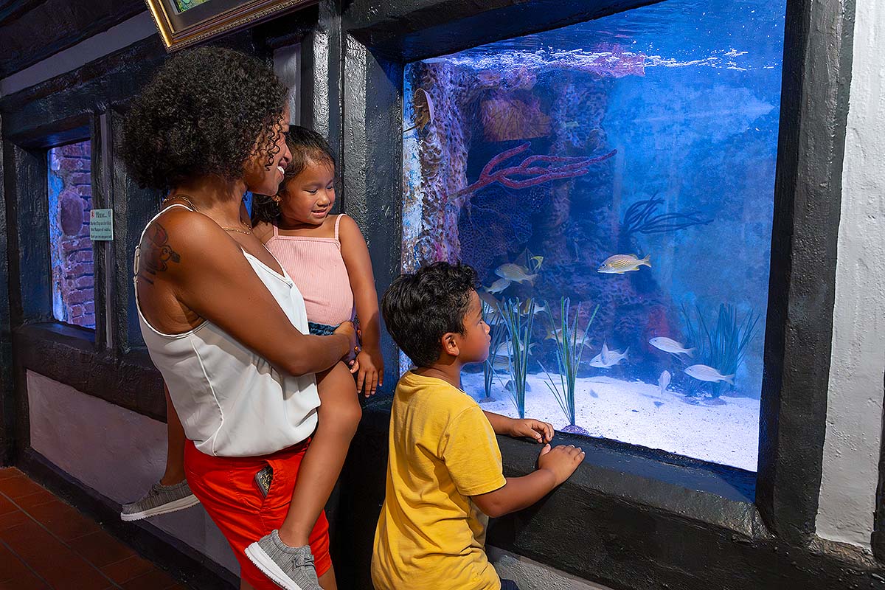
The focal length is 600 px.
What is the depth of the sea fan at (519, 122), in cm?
235.2
